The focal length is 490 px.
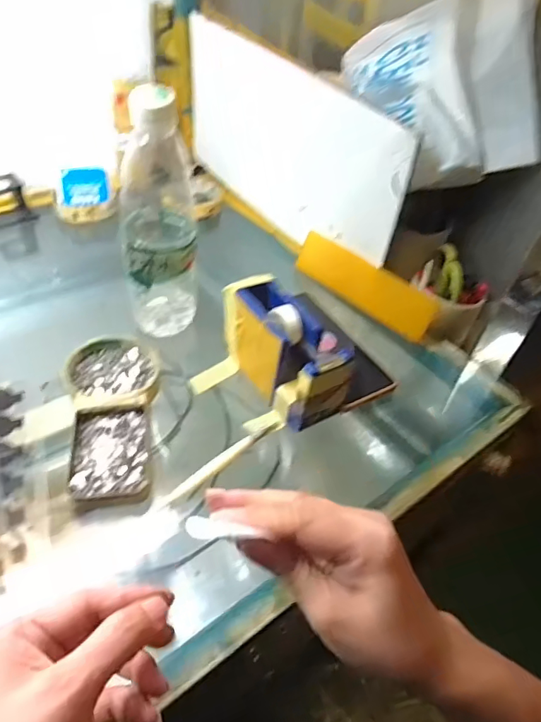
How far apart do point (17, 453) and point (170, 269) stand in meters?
0.200

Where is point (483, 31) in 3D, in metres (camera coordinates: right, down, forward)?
(0.214, -0.331, 0.504)

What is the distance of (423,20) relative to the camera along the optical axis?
52.6 cm

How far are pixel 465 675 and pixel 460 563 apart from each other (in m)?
1.009

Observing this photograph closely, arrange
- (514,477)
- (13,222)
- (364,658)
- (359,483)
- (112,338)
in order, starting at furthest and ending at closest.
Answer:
(514,477)
(359,483)
(13,222)
(112,338)
(364,658)

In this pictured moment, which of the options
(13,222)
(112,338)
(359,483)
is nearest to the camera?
(112,338)

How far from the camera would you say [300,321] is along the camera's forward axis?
0.428 meters

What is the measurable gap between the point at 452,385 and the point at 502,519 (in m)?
0.673

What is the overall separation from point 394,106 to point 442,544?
966 millimetres

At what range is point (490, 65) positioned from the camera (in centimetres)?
50.3

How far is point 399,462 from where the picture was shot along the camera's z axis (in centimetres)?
65.3

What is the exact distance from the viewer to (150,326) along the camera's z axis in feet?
1.692

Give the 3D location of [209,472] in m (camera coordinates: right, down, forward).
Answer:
(-0.049, 0.089, 0.396)

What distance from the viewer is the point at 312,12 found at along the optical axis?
730 millimetres

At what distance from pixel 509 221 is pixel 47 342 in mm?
589

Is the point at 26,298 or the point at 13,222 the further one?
the point at 26,298

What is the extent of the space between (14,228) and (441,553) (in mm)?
1093

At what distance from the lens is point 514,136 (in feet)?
1.660

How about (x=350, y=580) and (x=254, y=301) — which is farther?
(x=254, y=301)

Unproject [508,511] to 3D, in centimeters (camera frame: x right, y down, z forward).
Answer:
(52.5, 33.2, 108.6)

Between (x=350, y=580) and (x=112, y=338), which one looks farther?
(x=112, y=338)

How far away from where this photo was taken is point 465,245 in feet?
1.987

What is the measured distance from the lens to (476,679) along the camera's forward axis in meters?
0.250
